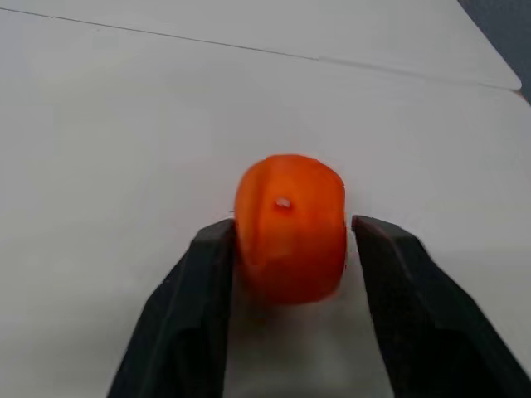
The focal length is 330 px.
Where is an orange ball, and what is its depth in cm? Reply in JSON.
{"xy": [290, 196], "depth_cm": 9.0}
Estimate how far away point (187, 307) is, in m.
0.06
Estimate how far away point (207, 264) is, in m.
0.07
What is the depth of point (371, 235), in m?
0.09
